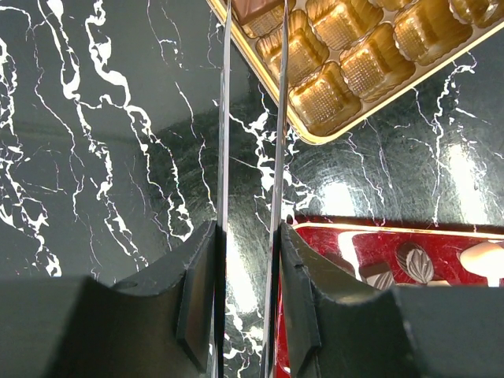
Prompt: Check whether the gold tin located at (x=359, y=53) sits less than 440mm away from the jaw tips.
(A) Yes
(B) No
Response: (A)

